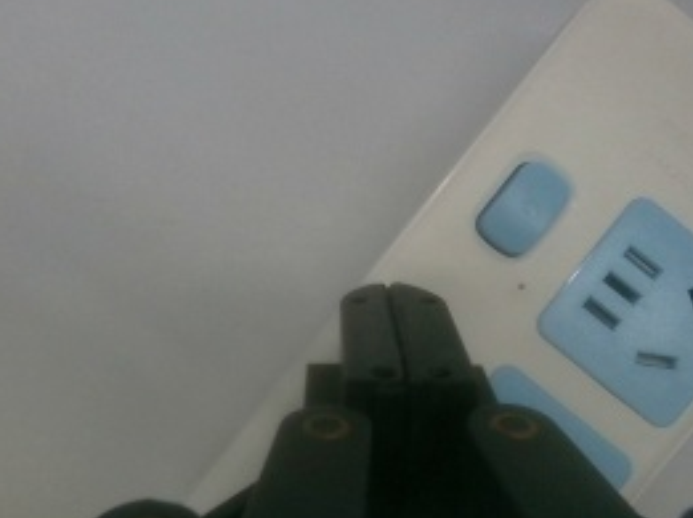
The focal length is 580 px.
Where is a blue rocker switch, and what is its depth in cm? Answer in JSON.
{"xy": [524, 208], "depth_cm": 11.4}
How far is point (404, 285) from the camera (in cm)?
11.6
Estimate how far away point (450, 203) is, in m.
0.12
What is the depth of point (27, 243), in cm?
14.7
